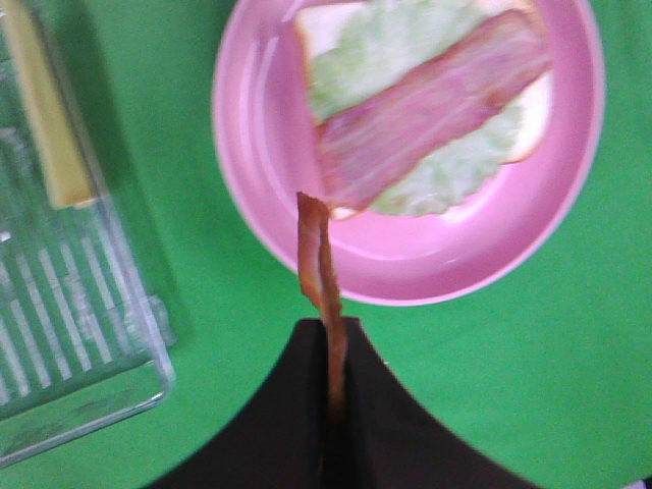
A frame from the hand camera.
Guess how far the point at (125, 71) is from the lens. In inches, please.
10.5 in

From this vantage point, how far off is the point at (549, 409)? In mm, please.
335 mm

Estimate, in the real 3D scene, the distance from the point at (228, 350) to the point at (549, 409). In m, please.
0.214 m

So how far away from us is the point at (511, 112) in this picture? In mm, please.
272 mm

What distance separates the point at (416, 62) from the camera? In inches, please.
10.3 in

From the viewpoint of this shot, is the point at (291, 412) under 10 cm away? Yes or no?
Yes

